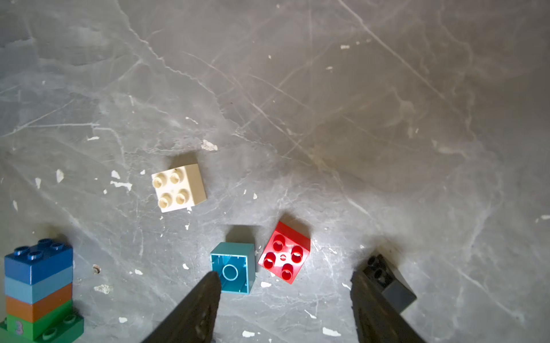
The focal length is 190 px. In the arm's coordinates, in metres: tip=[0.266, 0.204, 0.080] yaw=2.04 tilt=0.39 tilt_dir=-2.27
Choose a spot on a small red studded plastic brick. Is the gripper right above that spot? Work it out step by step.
Small red studded plastic brick: pixel (285, 254)
Going straight down, the gripper lands at: (296, 224)
Error right in the image ~ -0.007 m
Error up in the image ~ -0.017 m
Image right, in the arm's axes = (cos(yaw), sin(yaw)) = (cos(2.04), sin(2.04)) = (-0.452, 0.892)
Image up, in the arm's axes = (-sin(yaw), cos(yaw)) = (-0.892, -0.452)
Move = error right * image right + error up * image up = -0.007 * (-0.452, 0.892) + (-0.017) * (-0.892, -0.452) = (0.018, 0.001) m
New position = tip + move = (0.266, 0.204) + (0.018, 0.001) = (0.284, 0.205) m
Distance to move = sqrt(0.018**2 + 0.001**2) = 0.018 m
Lined up (within 0.02 m)? 0.018 < 0.02, so yes
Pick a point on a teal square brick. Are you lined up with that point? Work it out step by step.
Teal square brick: pixel (232, 256)
Going straight down, the gripper lands at: (296, 224)
Error right in the image ~ -0.055 m
Error up in the image ~ -0.026 m
Image right, in the arm's axes = (cos(yaw), sin(yaw)) = (cos(2.04), sin(2.04)) = (-0.452, 0.892)
Image up, in the arm's axes = (-sin(yaw), cos(yaw)) = (-0.892, -0.452)
Move = error right * image right + error up * image up = -0.055 * (-0.452, 0.892) + (-0.026) * (-0.892, -0.452) = (0.048, -0.037) m
New position = tip + move = (0.266, 0.204) + (0.048, -0.037) = (0.314, 0.167) m
Distance to move = sqrt(0.048**2 + (-0.037)**2) = 0.061 m
Lined up (within 0.02 m)? 0.061 >= 0.02, so no
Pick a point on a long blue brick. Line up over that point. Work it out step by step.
Long blue brick: pixel (52, 262)
Going straight down, the gripper lands at: (296, 224)
Error right in the image ~ -0.237 m
Error up in the image ~ -0.043 m
Image right, in the arm's axes = (cos(yaw), sin(yaw)) = (cos(2.04), sin(2.04)) = (-0.452, 0.892)
Image up, in the arm's axes = (-sin(yaw), cos(yaw)) = (-0.892, -0.452)
Move = error right * image right + error up * image up = -0.237 * (-0.452, 0.892) + (-0.043) * (-0.892, -0.452) = (0.145, -0.192) m
New position = tip + move = (0.266, 0.204) + (0.145, -0.192) = (0.411, 0.012) m
Distance to move = sqrt(0.145**2 + (-0.192)**2) = 0.241 m
Lined up before moving (within 0.02 m)? 0.241 >= 0.02, so no
